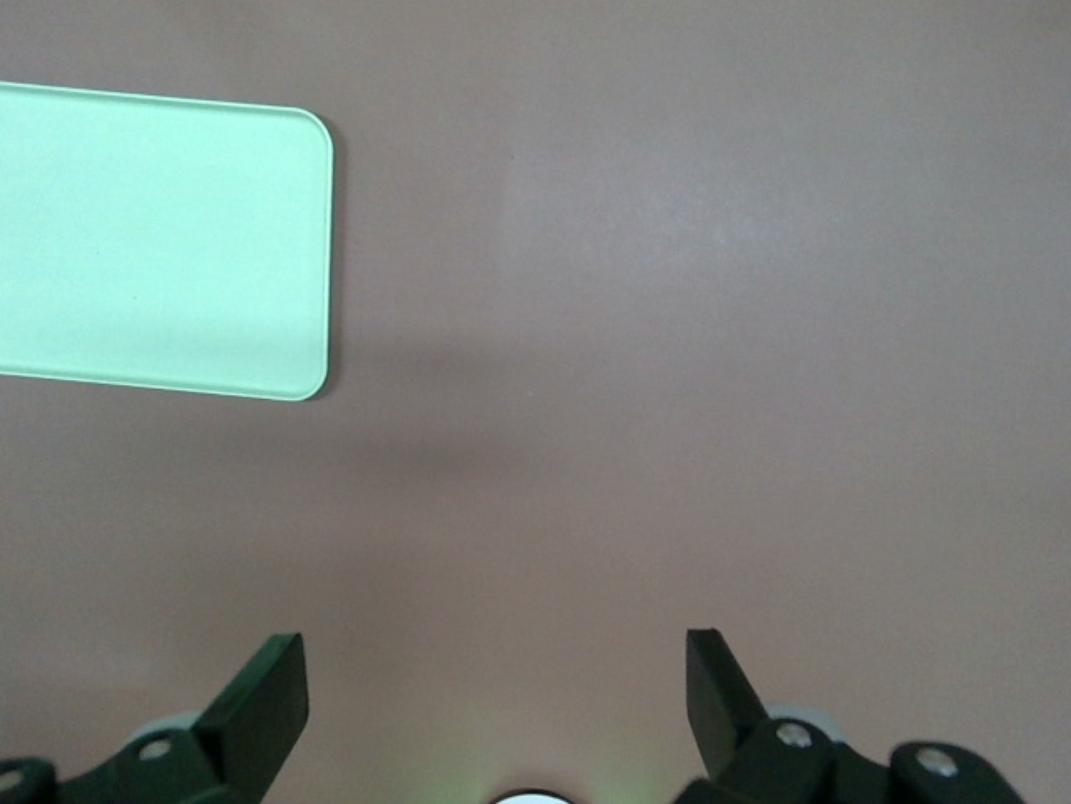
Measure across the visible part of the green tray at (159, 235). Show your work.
Real size ≈ 26.8 cm
Edges: (150, 387), (175, 100)
Apparent size = √((175 - 150)² + (387 - 100)²) = 288 px
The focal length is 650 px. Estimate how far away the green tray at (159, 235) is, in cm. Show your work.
Depth = focal length · real size / apparent size = 650 · 26.8 / 288 = 60.5 cm
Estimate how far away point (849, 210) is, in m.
0.576
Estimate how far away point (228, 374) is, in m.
0.626
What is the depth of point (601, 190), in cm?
58.2
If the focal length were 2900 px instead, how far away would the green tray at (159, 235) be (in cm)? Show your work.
Depth = focal length · real size / apparent size = 2900 · 26.8 / 288 = 269.9 cm
